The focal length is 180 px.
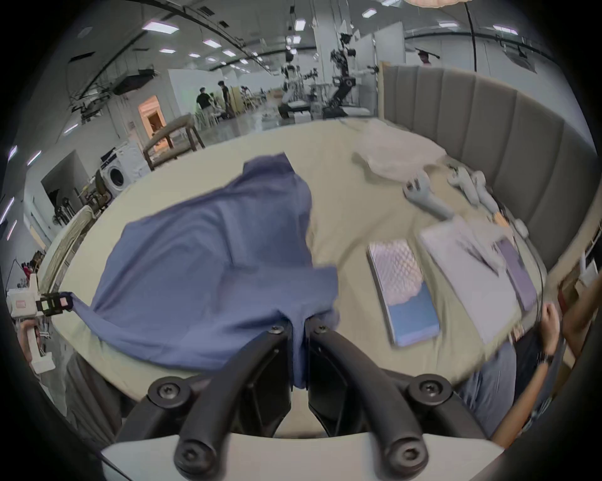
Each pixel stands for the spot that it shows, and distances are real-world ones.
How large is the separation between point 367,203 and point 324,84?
12.627 ft

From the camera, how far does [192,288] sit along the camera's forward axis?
0.785 ft

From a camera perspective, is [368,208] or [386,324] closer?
[386,324]

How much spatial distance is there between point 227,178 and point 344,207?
0.378 metres

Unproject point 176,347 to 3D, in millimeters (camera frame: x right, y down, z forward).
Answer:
(-155, 132, 159)

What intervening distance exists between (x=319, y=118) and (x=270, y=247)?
3.664 meters

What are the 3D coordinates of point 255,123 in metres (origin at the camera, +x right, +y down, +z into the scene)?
(-1.109, -2.847, 3.636)

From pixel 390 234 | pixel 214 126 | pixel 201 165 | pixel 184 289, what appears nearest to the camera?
pixel 184 289

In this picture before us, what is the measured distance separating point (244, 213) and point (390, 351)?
348 millimetres

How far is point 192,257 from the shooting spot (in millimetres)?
291

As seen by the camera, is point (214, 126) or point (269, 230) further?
point (214, 126)

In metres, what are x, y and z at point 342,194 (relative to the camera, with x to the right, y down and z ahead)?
(0.089, -0.102, 0.375)

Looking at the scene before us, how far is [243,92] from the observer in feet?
16.275

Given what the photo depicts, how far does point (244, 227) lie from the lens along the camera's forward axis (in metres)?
0.324

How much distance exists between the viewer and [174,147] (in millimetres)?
1456

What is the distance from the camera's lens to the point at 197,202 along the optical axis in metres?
0.418

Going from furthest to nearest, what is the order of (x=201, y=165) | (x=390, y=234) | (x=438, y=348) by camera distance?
(x=201, y=165) > (x=390, y=234) > (x=438, y=348)

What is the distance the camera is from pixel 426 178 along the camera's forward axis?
30.2cm

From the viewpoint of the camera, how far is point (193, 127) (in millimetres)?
1341

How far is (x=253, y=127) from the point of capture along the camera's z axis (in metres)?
3.333

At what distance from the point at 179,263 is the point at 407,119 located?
1.047 metres

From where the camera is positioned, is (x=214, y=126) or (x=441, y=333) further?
(x=214, y=126)

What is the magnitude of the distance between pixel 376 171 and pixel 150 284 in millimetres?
552
